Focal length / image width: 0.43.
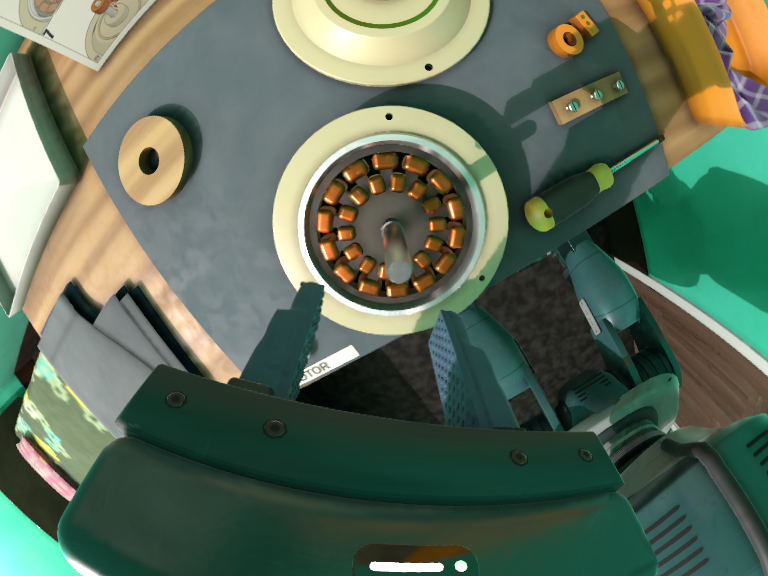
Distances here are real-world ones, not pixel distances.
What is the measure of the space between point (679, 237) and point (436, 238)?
914 mm

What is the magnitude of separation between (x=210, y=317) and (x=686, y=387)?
1594mm

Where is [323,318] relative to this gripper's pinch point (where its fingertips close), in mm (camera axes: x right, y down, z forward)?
(-60, 19, 179)

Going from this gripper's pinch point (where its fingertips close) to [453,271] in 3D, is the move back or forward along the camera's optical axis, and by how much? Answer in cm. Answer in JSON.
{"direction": "forward", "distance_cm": 12.1}

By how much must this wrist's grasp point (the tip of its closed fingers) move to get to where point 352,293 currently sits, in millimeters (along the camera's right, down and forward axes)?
(-25, -8, 128)

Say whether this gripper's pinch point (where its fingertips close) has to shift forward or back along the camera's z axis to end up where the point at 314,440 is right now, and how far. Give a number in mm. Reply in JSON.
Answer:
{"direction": "back", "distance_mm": 98}

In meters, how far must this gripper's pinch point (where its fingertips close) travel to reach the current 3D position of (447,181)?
0.138

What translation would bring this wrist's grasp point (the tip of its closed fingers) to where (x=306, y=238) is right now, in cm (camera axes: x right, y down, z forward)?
(-6.0, -5.2, 10.2)

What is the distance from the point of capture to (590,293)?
20.92 inches

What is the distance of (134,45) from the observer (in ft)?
0.690

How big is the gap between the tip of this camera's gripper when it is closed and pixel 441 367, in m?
0.040

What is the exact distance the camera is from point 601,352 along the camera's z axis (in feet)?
1.824

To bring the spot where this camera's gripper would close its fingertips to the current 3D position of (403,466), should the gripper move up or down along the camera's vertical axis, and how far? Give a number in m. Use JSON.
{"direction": "down", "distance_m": 0.020}

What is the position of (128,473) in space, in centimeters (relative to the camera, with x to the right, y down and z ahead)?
(-4.0, 2.9, 3.4)

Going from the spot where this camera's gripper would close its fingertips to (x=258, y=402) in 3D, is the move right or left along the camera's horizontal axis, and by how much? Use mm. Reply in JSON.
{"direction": "left", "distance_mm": 22}

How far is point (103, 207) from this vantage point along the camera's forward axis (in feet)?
0.924

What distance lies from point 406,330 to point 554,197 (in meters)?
0.181

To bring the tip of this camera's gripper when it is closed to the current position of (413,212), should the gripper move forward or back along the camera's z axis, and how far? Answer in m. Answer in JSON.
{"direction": "forward", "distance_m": 0.101}

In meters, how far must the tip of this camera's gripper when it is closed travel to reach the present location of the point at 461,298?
0.146

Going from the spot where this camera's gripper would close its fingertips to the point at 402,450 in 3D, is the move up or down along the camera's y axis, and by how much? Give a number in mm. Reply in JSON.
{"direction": "down", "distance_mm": 18}
